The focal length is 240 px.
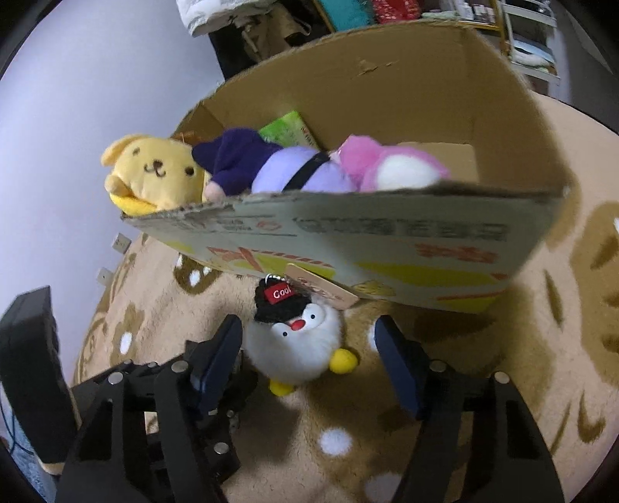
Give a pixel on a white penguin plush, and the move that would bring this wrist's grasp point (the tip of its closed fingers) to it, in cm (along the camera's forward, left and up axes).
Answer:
(298, 348), offset (-0.5, 0.7, -1.3)

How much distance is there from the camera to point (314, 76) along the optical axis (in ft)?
0.470

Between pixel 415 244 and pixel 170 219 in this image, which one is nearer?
pixel 415 244

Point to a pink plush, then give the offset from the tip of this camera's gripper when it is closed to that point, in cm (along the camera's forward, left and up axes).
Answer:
(387, 166), offset (-6.9, -2.1, 6.2)

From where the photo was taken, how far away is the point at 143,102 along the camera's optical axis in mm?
733

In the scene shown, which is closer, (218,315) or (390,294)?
(390,294)

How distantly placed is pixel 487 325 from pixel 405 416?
2.75 inches

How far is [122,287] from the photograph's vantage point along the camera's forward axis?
0.318 meters

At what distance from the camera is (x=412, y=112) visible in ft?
0.480

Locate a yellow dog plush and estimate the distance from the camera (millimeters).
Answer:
(154, 174), 125 millimeters

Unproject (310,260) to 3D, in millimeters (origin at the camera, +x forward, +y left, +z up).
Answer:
(99, -1, -1)

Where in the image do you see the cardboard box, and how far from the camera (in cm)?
(387, 236), 6.0 cm

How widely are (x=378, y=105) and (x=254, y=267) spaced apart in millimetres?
153

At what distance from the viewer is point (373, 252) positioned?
7.3 cm

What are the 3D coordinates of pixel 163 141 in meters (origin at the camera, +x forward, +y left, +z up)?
(0.132, 0.102, 0.082)

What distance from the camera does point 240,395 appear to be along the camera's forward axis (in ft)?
0.407

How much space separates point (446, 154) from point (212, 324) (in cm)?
24.8

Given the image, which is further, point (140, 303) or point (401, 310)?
point (140, 303)

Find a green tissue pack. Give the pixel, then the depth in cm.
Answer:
[290,129], 17.0 cm

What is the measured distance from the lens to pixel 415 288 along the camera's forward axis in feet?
0.314

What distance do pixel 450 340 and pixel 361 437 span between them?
0.078 metres

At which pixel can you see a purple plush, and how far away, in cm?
[270,166], 10.9 cm

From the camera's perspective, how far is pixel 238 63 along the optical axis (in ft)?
2.416
